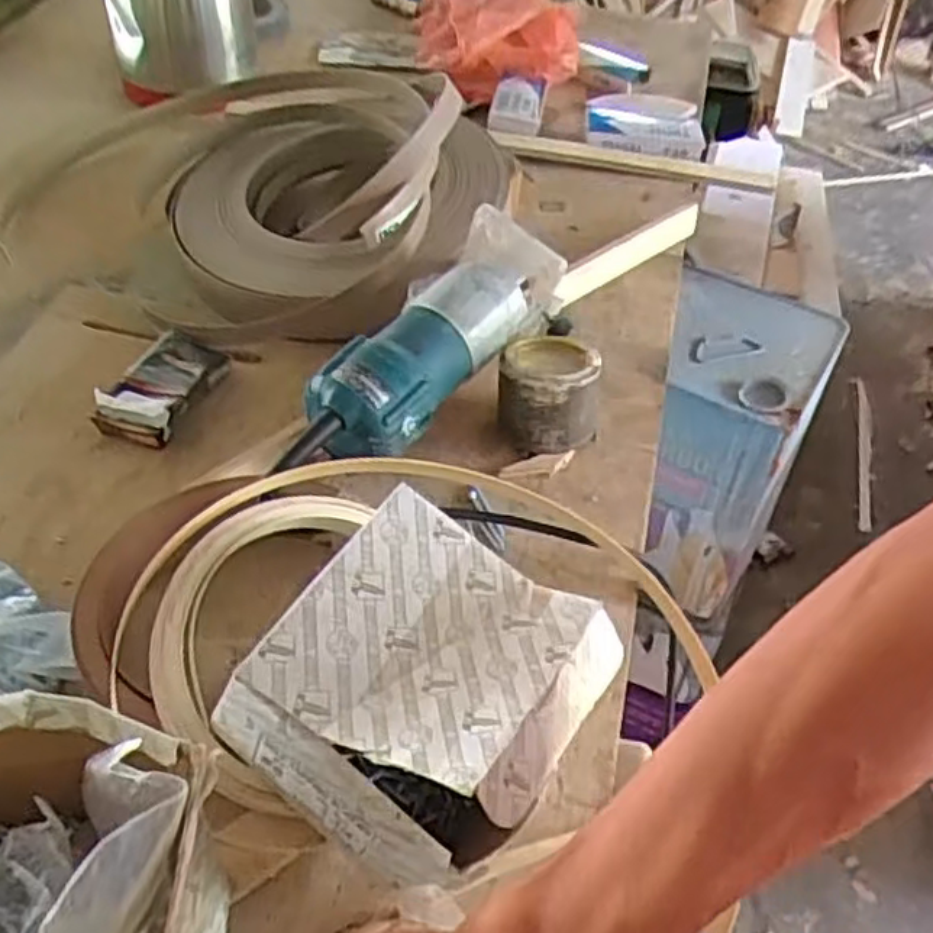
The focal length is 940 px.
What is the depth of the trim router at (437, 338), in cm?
65.7
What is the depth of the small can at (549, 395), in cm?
69.8
